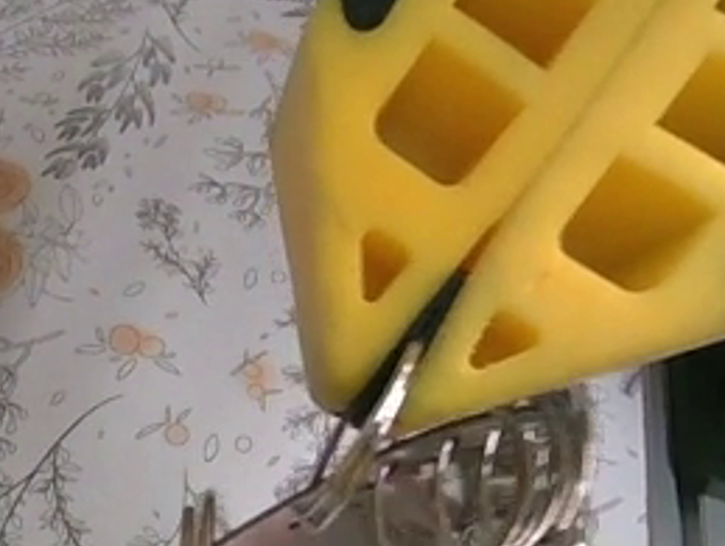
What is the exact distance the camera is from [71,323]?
1.232 feet

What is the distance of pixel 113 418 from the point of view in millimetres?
354

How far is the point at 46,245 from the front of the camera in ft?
1.301

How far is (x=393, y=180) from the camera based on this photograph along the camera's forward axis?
4.06 inches

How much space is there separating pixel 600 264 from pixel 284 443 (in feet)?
0.863

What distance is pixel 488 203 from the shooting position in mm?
104

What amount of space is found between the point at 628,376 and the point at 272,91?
19.4 centimetres

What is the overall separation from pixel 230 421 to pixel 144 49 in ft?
0.663

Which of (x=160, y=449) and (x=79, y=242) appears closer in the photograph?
(x=160, y=449)

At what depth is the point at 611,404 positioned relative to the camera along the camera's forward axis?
0.423 metres

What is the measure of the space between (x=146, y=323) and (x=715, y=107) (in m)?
0.300

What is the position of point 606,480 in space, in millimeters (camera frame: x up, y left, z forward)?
(-73, -84, 398)

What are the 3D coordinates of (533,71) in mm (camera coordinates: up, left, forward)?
(18, -15, 103)

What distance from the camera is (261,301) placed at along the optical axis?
408mm

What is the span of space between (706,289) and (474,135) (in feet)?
0.083

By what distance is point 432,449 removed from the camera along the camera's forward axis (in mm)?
122

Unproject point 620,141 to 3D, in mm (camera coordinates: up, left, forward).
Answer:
(11, -22, 103)

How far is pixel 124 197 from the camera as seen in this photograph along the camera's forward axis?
0.425 metres

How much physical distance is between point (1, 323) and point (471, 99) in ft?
0.970

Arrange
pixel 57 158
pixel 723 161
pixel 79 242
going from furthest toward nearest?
1. pixel 57 158
2. pixel 79 242
3. pixel 723 161

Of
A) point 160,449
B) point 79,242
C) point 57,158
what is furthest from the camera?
point 57,158

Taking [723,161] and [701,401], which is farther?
[701,401]
